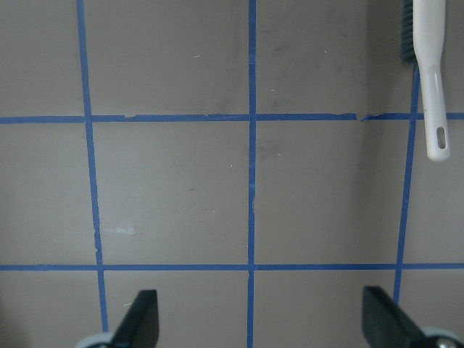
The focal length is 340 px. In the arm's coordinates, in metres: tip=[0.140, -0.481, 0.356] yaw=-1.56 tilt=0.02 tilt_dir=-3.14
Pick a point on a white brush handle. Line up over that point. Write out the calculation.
White brush handle: at (428, 11)
Where the gripper would land: (243, 184)
Offset right in the image ≈ 0.234 m
Offset up in the image ≈ 0.223 m
Image right, in the arm's axes = (cos(yaw), sin(yaw)) = (cos(-1.56), sin(-1.56)) = (0.011, -1.000)
Image up, in the arm's axes = (-sin(yaw), cos(yaw)) = (1.000, 0.011)
Move = offset right × image right + offset up × image up = 0.234 × (0.011, -1.000) + 0.223 × (1.000, 0.011) = (0.226, -0.232) m
New position = tip + move = (0.140, -0.481) + (0.226, -0.232) = (0.366, -0.713) m
Distance to move = √(0.226² + (-0.232)²) = 0.324 m
Lined up to begin with (within 0.02 m)? 0.324 ≥ 0.02, so no
